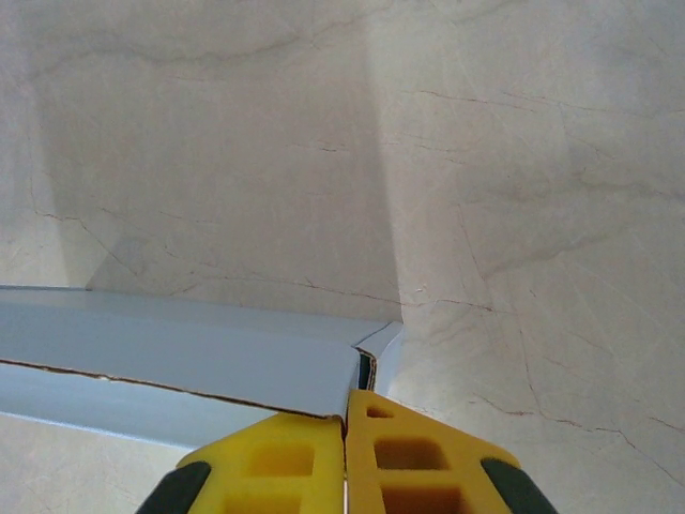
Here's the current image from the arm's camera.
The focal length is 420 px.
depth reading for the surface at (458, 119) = 23.4 centimeters
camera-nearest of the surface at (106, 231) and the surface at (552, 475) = The surface at (552, 475)
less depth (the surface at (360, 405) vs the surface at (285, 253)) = The surface at (360, 405)
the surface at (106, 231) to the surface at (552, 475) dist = 29.1 centimeters
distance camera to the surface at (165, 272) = 25.9 centimeters
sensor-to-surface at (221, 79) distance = 26.6 centimeters
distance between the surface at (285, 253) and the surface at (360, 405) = 16.9 centimeters
